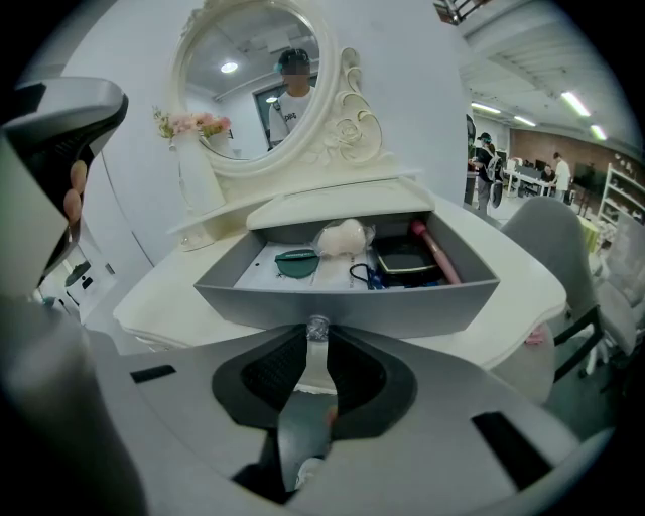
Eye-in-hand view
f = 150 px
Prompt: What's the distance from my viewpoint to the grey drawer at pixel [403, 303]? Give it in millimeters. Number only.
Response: 98

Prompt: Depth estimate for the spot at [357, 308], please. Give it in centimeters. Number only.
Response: 10.5

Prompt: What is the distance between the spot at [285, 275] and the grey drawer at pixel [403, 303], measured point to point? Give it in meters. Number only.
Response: 0.131

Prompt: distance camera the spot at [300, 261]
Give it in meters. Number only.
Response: 0.188

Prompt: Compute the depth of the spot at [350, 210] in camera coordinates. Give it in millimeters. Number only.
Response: 170

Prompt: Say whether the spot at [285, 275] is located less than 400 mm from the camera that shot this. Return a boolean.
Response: True

